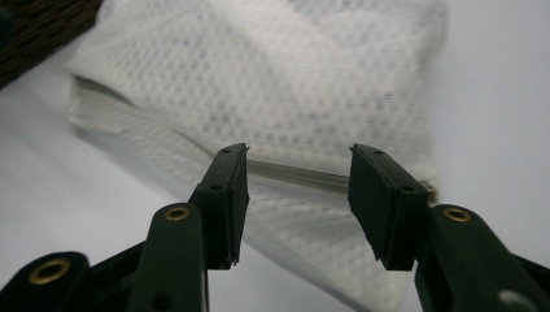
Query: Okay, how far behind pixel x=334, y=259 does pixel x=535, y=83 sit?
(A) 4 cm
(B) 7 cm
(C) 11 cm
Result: B
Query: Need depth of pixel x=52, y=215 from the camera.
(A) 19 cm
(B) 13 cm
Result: A
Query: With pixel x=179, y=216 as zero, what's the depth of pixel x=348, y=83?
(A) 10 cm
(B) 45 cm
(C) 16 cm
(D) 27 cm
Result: A
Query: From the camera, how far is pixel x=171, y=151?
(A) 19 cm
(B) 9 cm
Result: A
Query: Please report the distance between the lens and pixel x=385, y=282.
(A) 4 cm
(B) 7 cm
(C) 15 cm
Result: C
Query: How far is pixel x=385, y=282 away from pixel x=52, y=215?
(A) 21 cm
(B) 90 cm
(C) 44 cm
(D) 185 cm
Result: A
